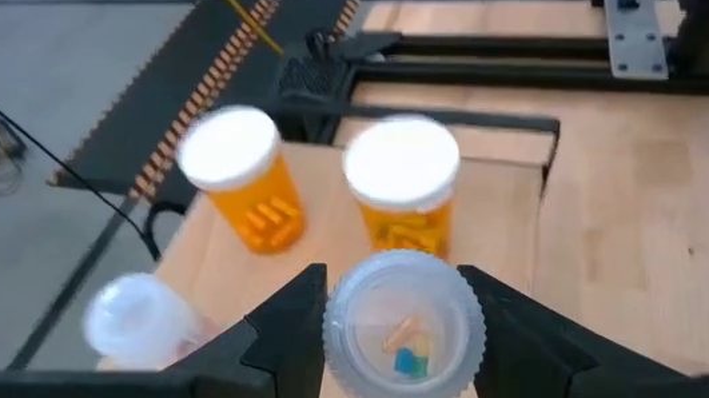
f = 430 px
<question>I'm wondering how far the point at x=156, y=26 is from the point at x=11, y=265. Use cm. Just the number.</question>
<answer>152.9</answer>
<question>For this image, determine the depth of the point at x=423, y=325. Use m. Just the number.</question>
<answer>0.085</answer>
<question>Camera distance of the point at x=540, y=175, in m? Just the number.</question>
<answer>0.232</answer>
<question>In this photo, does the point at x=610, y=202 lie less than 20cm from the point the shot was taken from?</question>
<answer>no</answer>
